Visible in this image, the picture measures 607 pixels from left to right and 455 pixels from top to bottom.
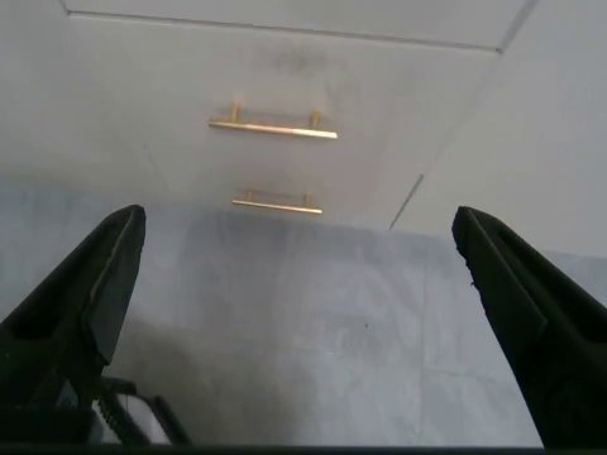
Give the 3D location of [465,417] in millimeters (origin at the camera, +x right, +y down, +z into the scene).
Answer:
(303, 357, 801)

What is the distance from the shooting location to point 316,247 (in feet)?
2.850

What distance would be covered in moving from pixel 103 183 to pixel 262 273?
1.166ft

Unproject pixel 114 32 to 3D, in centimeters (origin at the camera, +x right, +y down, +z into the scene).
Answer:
(-19.5, -20.1, 41.1)

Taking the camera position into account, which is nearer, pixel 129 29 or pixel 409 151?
pixel 129 29

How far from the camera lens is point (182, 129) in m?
0.565

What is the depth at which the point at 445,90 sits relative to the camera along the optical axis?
0.464m

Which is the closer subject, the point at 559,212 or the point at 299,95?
the point at 299,95

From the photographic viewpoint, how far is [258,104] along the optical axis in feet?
1.653

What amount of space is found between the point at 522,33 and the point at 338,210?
0.431 meters

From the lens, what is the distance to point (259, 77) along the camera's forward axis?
0.462 m

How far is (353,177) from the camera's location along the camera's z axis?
65.6 centimetres

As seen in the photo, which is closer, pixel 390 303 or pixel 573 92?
pixel 573 92

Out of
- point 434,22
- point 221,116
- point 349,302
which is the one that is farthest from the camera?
point 349,302

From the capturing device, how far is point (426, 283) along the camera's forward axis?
33.73 inches

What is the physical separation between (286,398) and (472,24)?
0.685 m

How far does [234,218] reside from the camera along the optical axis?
885 millimetres

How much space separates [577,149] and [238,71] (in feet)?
1.433

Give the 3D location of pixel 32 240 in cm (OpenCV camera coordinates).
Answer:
(-58.7, 2.9, 85.2)

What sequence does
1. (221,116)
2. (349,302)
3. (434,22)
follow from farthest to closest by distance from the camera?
(349,302) > (221,116) > (434,22)

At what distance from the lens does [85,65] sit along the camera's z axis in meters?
0.460

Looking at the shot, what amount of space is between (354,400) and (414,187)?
1.382ft

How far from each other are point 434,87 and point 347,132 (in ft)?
0.398
